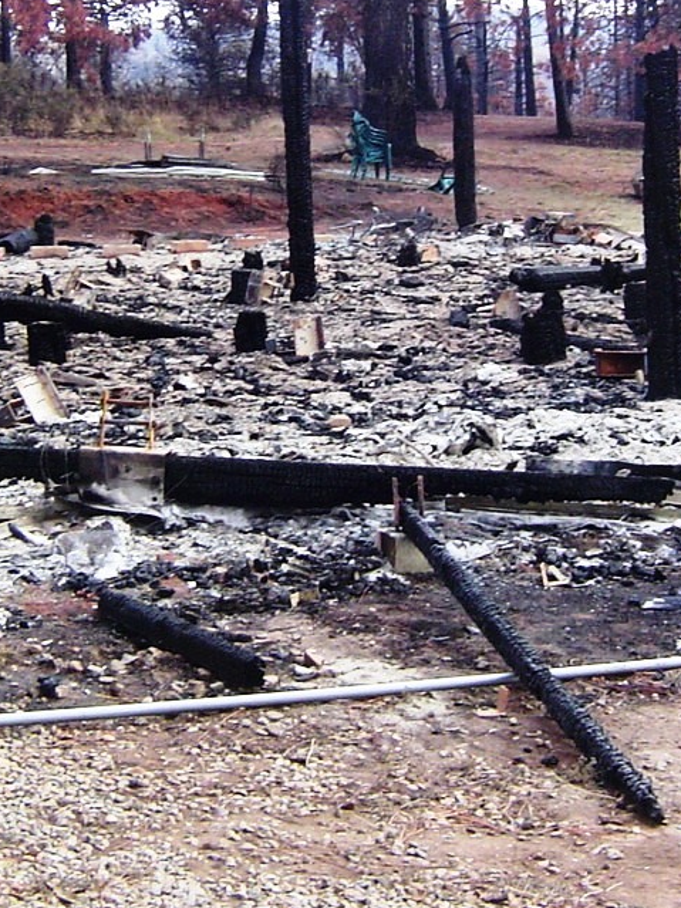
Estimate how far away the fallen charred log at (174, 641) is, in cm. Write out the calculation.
Edge pixels: (96, 599), (264, 680)
Physical size ≈ 44.1 cm
Size in the image = √((264 − 96)² + (680 − 599)²) = 187 px
Focal length ≈ 1630 px
Distance from the camera = focal length × physical size / size in the image = 1630 × 44.1 / 187 = 384.4 cm
